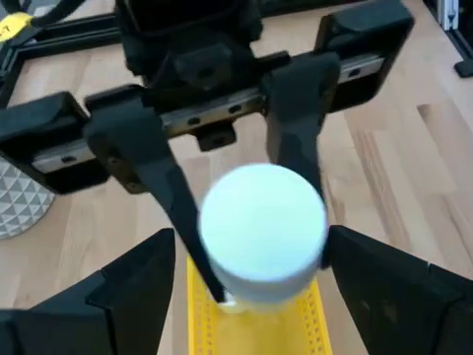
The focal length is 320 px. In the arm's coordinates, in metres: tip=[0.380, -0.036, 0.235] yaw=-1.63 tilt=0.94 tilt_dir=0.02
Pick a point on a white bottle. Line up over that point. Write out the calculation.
White bottle: at (262, 223)
Where the gripper would land: (249, 236)
Error right in the image ≈ 0.004 m
Error up in the image ≈ -0.005 m (measured parallel to the ground, though from here the point appears above the landing spot)
Image right, in the arm's axes = (cos(yaw), sin(yaw)) = (cos(-1.63), sin(-1.63)) = (-0.059, -0.998)
Image up, in the arm's axes = (-sin(yaw), cos(yaw)) = (0.998, -0.059)
Move = error right · image right + error up · image up = 0.004 · (-0.059, -0.998) + (-0.005) · (0.998, -0.059) = (-0.005, -0.004) m
Target = tip + move = (0.380, -0.036) + (-0.005, -0.004) = (0.375, -0.040) m
Distance to move = √((-0.005)² + (-0.004)²) = 0.006 m
Lined up to begin with (within 0.02 m)? 0.006 < 0.02, so yes
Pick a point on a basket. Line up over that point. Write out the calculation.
Basket: at (287, 330)
Where the gripper would land: (249, 236)
Error right in the image ≈ 0.026 m
Error up in the image ≈ 0.006 m (measured parallel to the ground, though from here the point appears below the landing spot)
Image right, in the arm's axes = (cos(yaw), sin(yaw)) = (cos(-1.63), sin(-1.63)) = (-0.059, -0.998)
Image up, in the arm's axes = (-sin(yaw), cos(yaw)) = (0.998, -0.059)
Move = error right · image right + error up · image up = 0.026 · (-0.059, -0.998) + 0.006 · (0.998, -0.059) = (0.004, -0.026) m
Target = tip + move = (0.380, -0.036) + (0.004, -0.026) = (0.384, -0.062) m
Distance to move = √(0.004² + (-0.026)²) = 0.026 m
Lined up to begin with (within 0.02 m)? 0.026 ≥ 0.02, so no
